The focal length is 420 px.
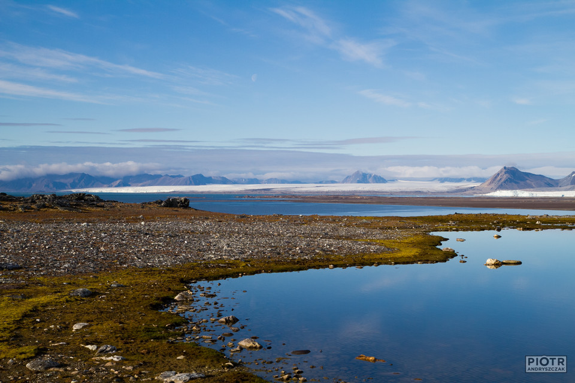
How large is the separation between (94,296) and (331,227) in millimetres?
46149

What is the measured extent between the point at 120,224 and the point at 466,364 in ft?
176

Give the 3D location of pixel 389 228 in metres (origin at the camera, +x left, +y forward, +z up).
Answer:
(-16.51, 67.75, -5.99)

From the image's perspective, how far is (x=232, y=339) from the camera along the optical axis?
55.0 feet

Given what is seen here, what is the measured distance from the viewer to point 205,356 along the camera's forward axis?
14562 mm

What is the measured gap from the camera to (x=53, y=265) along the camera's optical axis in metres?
28.3

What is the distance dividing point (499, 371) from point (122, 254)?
28.0 meters

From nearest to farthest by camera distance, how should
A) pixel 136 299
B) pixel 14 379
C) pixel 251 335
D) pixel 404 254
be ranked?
1. pixel 14 379
2. pixel 251 335
3. pixel 136 299
4. pixel 404 254

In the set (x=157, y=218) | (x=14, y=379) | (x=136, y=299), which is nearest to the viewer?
(x=14, y=379)

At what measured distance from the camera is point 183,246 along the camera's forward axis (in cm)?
3906

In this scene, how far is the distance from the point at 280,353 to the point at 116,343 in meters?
6.07

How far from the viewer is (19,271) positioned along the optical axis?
2611cm

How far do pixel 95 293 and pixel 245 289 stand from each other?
28.1 feet

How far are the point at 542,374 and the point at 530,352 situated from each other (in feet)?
7.15

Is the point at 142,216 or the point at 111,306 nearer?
the point at 111,306

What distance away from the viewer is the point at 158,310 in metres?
20.6

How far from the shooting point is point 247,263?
3319 centimetres

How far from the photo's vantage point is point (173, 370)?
1324cm

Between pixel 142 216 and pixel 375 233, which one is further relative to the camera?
pixel 142 216

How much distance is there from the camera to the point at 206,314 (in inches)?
793

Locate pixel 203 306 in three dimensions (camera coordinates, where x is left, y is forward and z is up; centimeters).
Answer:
(434, 2150, -595)

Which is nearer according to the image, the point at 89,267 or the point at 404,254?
the point at 89,267

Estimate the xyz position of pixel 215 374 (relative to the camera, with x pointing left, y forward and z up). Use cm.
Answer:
(228, 1314, -577)
